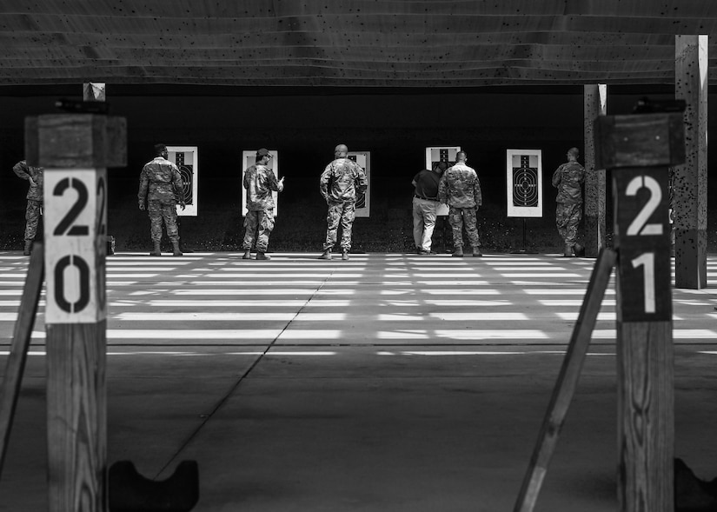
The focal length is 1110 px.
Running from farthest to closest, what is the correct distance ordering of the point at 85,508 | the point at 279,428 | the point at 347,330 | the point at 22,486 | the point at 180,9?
1. the point at 347,330
2. the point at 180,9
3. the point at 279,428
4. the point at 22,486
5. the point at 85,508

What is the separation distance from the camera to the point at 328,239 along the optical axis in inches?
829

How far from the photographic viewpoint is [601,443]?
5.12 meters

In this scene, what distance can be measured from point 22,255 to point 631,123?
67.3 ft

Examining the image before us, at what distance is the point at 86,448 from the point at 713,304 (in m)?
9.90

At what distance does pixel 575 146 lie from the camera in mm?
24000

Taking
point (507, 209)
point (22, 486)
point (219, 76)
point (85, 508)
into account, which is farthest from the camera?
point (507, 209)

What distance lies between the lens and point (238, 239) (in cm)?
2425

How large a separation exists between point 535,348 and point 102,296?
5642 mm

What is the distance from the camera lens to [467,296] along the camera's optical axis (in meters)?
13.3

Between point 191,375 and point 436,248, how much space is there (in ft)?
57.2

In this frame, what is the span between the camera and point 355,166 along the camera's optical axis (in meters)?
20.5

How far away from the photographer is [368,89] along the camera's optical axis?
21.7 metres

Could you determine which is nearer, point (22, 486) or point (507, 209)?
point (22, 486)

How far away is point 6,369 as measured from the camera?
3473 millimetres

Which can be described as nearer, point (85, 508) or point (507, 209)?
point (85, 508)

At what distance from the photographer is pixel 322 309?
1162 cm

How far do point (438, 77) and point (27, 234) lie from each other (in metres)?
11.7

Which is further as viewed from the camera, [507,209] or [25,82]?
[507,209]

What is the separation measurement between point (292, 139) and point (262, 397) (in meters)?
18.0

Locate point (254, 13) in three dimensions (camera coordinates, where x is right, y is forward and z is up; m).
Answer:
(-0.75, 7.99, 1.75)

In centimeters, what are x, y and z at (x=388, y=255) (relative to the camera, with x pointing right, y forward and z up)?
(62, 2330, 2)

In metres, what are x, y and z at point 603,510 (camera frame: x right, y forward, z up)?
(0.89, 4.00, -0.92)
